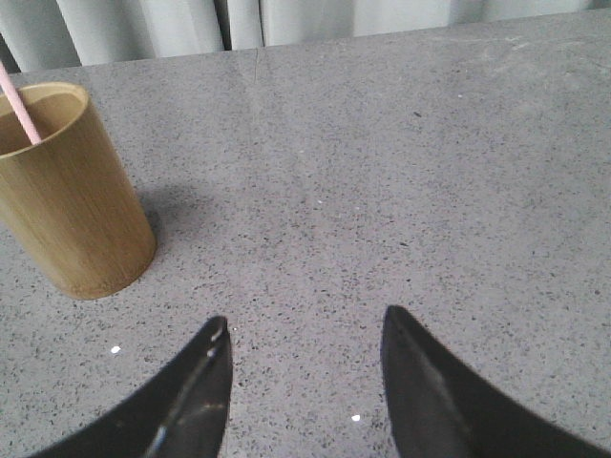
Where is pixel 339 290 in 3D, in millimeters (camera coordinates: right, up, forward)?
(25, -50, 324)

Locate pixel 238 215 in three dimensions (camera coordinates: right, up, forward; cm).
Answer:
(-5.3, 0.2, 38.8)

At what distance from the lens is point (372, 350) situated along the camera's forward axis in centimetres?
29.0

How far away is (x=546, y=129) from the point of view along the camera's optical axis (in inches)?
16.88

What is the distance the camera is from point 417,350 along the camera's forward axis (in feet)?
0.293

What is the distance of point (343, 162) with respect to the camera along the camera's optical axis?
42.3 cm

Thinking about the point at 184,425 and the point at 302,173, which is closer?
the point at 184,425

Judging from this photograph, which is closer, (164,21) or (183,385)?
(183,385)

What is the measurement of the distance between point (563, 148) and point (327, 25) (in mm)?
340

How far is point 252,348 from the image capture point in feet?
0.981

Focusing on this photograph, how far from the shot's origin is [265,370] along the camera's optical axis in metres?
0.288

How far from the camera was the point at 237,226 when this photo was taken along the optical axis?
37.9 centimetres

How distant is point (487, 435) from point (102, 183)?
0.915 ft

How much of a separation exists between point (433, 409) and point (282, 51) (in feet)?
1.875

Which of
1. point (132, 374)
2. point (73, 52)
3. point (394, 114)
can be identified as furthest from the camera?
point (73, 52)

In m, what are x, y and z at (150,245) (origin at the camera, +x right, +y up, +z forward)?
(-0.115, -0.021, 0.356)

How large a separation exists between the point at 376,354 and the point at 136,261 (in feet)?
0.598

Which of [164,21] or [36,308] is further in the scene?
[164,21]

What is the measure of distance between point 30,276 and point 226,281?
0.154 m

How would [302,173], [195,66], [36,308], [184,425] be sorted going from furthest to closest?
[195,66] > [302,173] > [36,308] > [184,425]

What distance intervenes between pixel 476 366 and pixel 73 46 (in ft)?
2.068

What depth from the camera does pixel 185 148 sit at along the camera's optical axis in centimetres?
46.3

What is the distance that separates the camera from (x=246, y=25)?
0.589m
